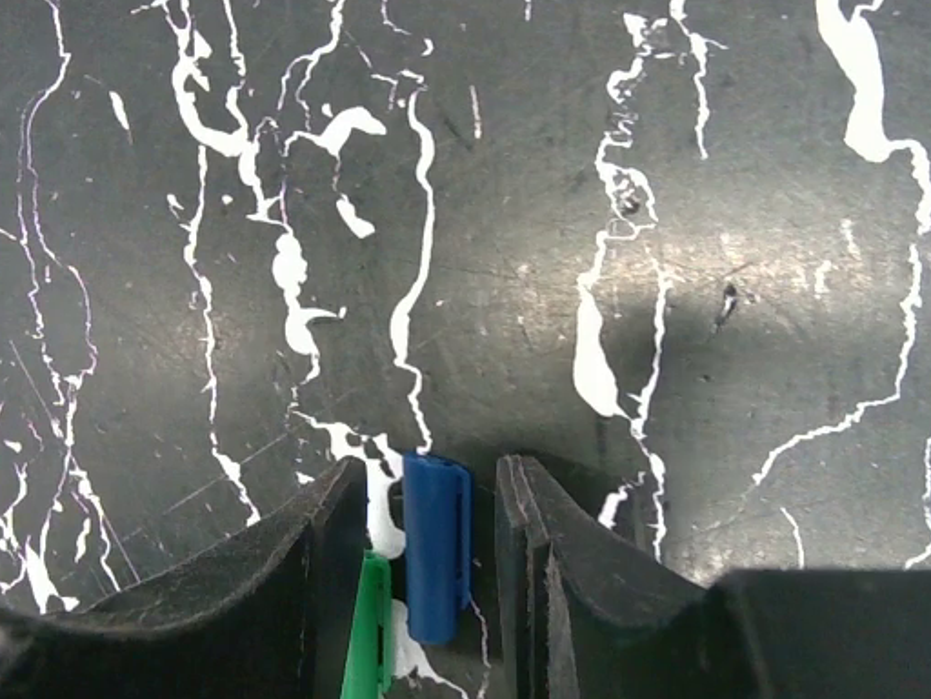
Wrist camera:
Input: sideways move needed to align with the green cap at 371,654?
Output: About 0.6 in to the left, I think.
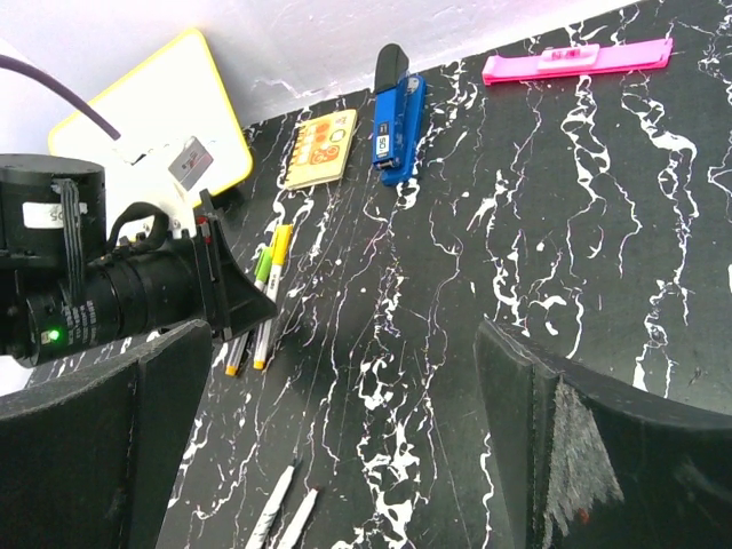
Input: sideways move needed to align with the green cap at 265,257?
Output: About 3.8 in to the left, I think.
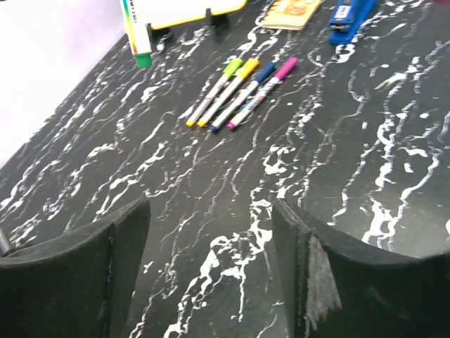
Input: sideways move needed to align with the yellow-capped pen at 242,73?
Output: About 1.6 in to the right, I think.
